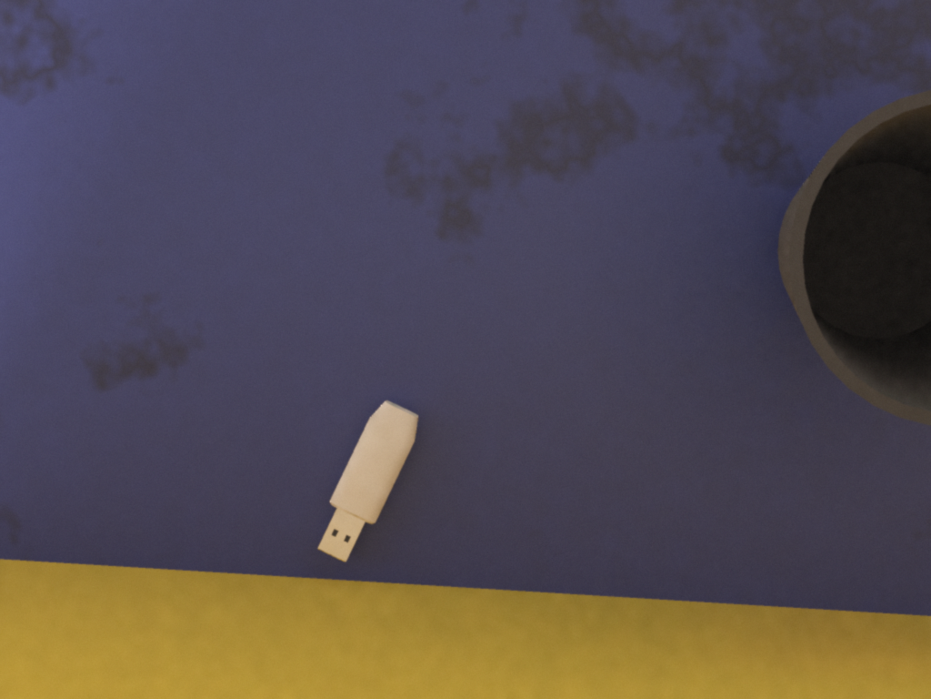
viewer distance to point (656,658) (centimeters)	58.7
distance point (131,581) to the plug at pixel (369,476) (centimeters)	6.6
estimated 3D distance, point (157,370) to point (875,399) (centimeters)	20.4
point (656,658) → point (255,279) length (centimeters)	15.8
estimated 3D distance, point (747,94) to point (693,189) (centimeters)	2.8
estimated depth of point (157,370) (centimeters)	67.6
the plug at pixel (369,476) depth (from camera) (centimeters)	66.5
